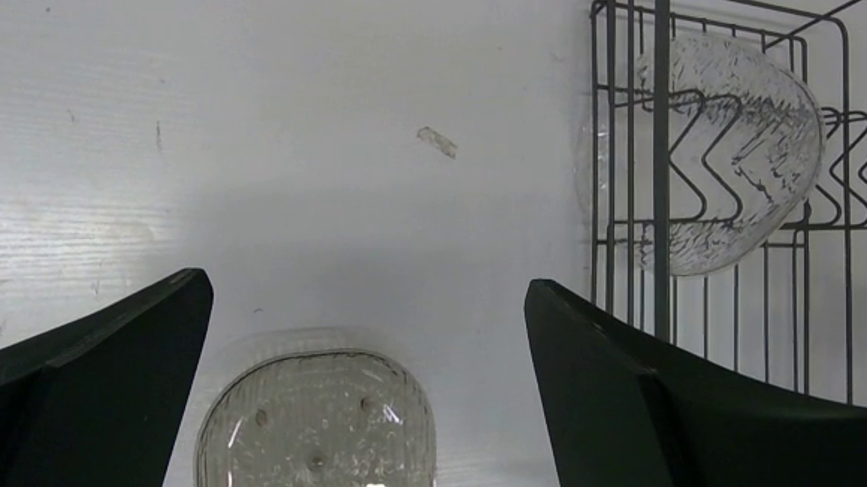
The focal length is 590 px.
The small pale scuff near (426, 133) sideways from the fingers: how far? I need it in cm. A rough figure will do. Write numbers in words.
right three centimetres
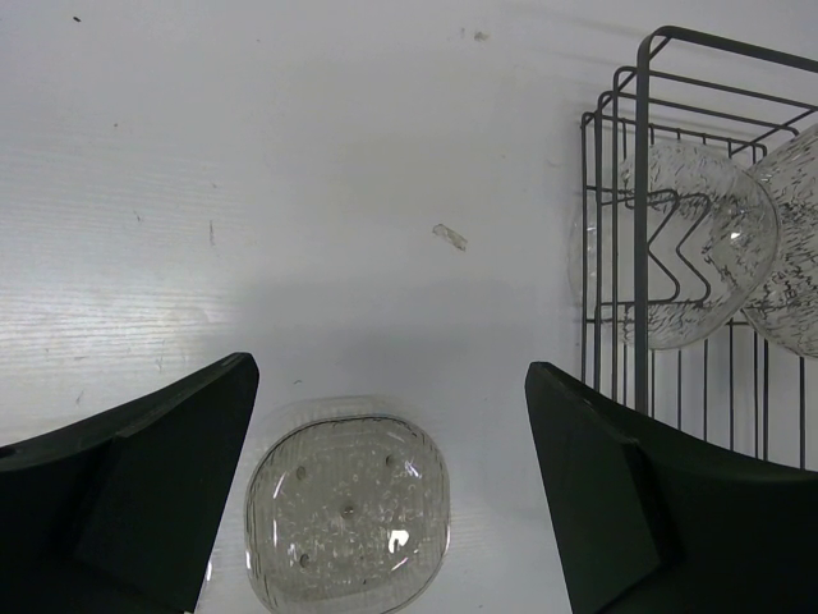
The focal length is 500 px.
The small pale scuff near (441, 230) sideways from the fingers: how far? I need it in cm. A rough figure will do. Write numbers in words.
right three centimetres
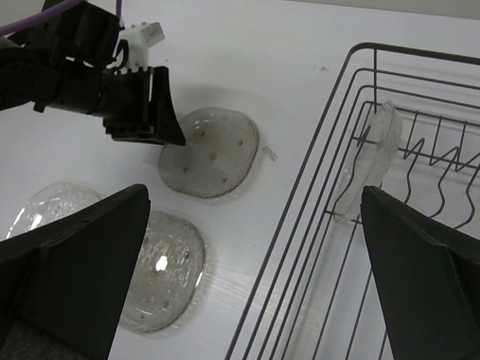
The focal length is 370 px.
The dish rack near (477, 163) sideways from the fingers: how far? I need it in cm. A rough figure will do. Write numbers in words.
right twenty-seven centimetres
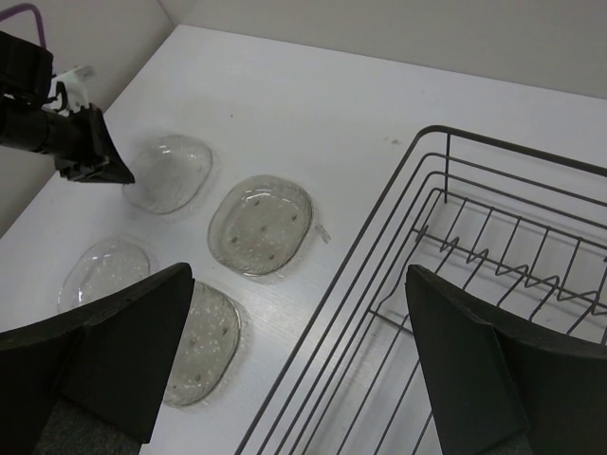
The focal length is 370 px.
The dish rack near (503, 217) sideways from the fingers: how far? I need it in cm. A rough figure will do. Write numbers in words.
right twenty-three centimetres
